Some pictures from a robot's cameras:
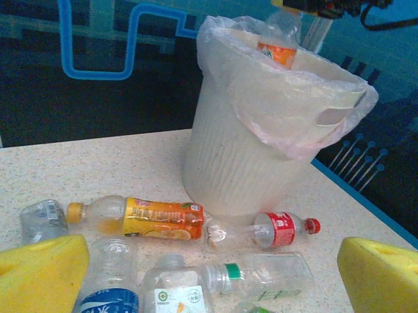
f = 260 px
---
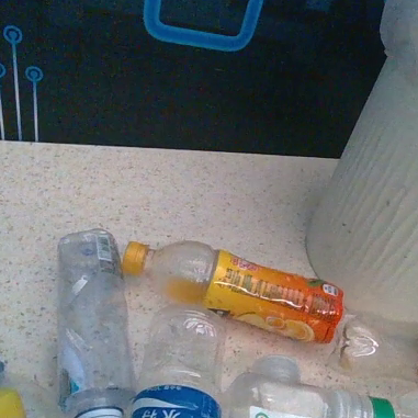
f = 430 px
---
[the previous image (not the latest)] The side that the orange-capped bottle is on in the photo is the left.
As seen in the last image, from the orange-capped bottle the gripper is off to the left.
